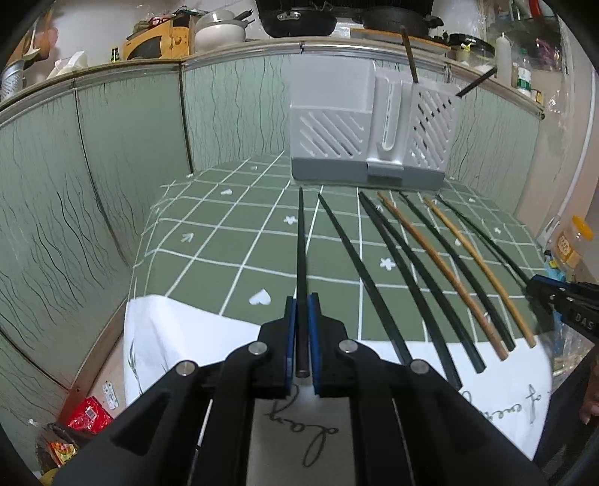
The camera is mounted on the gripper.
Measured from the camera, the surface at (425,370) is 2.5 inches away.
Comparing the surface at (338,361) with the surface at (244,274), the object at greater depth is the surface at (244,274).
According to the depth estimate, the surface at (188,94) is 24.7 inches from the camera.
